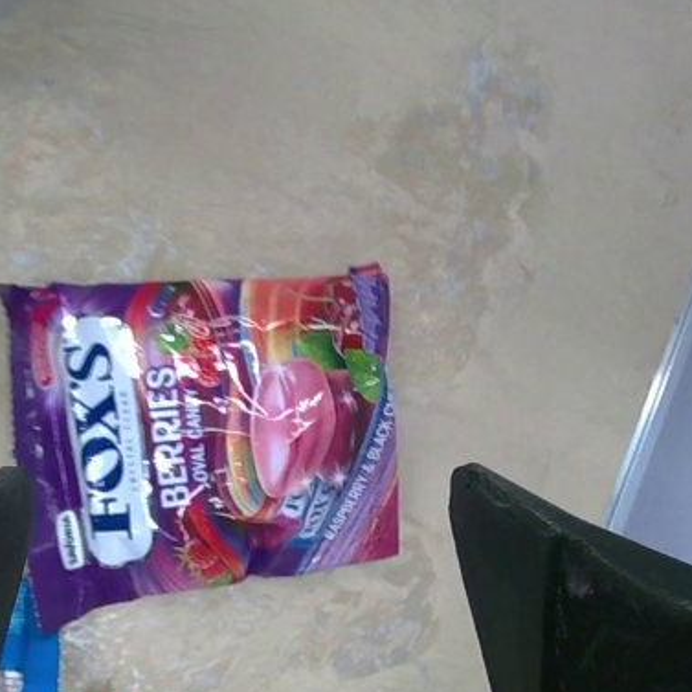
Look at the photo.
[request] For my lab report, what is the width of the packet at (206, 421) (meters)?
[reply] approximately 0.15 m
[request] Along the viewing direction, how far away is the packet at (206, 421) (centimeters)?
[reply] approximately 27 cm
